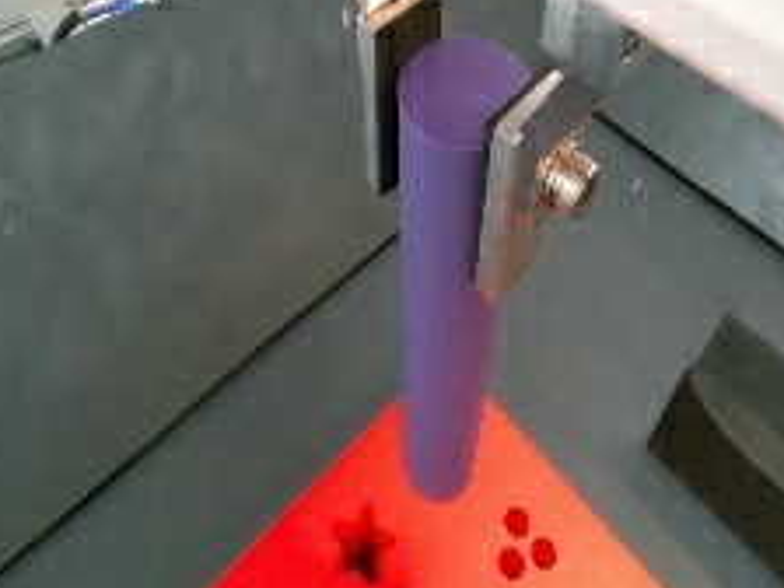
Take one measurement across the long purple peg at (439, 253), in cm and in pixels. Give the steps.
Physical size ≈ 15.2 cm
Endpoints: (410, 481), (467, 40)
Apparent size = √((467 - 410)² + (481 - 40)²) = 445 px
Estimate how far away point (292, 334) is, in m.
0.45
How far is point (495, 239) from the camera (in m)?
0.13
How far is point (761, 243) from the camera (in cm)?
51.6
